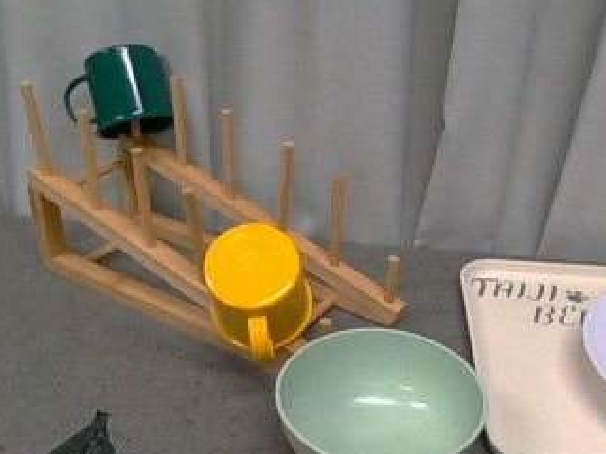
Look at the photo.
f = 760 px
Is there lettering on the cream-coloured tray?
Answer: Yes, there is dark lettering on the cream-coloured tray.
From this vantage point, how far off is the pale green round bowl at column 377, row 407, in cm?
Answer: 52.9
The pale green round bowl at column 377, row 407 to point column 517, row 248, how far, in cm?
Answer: 30.5
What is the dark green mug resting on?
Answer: The dark green mug is hanging on a peg of the wooden rack.
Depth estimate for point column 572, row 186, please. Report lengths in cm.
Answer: 70.7
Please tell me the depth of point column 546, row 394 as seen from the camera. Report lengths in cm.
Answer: 56.3
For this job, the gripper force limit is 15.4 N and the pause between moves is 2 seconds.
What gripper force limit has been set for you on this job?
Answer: The gripper force limit is 15.4 N.
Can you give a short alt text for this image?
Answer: A wooden peg rack holding two mugs stands behind a pale green bowl and a cream tray, with a grey curtain in the background.
